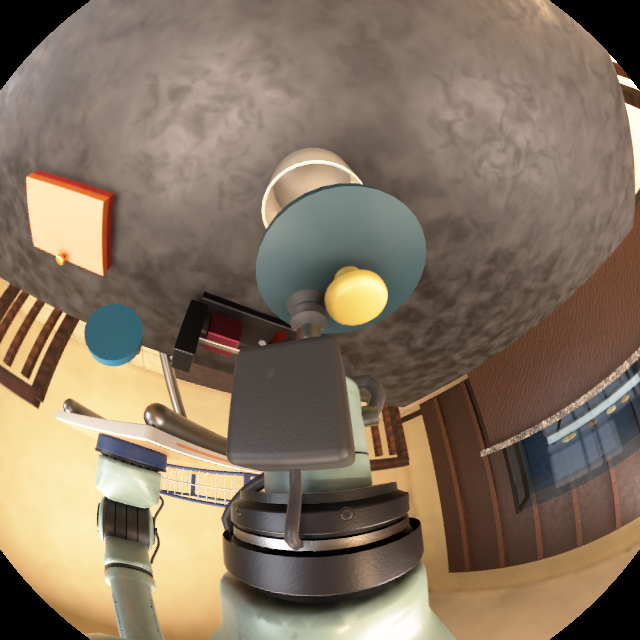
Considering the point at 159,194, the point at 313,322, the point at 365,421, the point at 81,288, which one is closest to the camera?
the point at 365,421

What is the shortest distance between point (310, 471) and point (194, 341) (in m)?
0.277

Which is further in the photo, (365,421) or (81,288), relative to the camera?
(81,288)

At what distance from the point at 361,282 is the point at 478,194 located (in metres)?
0.276

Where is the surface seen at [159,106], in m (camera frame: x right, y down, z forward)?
(-0.163, -0.217, 0.130)

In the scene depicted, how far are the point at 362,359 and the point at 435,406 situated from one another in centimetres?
301.0

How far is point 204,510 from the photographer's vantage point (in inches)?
58.69

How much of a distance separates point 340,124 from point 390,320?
1.065ft

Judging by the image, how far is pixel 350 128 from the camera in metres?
0.181

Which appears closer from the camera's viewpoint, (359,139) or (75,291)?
(359,139)

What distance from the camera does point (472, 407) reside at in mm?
2399

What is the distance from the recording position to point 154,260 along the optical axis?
0.903 feet

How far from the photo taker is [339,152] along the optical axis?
0.662 ft

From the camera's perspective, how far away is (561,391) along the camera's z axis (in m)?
1.175

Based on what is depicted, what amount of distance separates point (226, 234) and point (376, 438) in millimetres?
1229

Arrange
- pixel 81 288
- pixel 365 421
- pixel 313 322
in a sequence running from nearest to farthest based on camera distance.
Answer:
pixel 365 421
pixel 313 322
pixel 81 288

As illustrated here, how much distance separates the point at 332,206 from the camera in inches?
3.78

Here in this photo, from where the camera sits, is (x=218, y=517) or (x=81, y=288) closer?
(x=81, y=288)

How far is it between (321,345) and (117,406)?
2.567m

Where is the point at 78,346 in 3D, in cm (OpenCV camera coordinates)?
(-250.6, 27.5, 153.5)

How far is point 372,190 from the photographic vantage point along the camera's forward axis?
0.306ft

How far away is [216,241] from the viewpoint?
0.886ft

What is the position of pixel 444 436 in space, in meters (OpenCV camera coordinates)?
(1.639, 1.534, 2.567)
